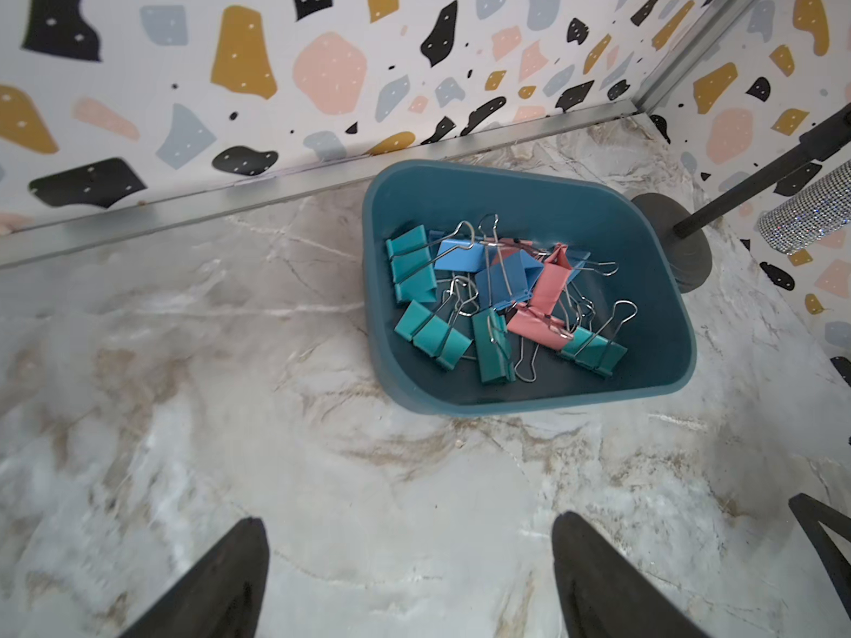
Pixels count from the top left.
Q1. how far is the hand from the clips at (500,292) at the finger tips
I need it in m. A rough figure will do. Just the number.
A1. 0.21

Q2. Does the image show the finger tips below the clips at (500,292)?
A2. yes

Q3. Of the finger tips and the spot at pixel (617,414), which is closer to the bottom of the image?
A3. the finger tips

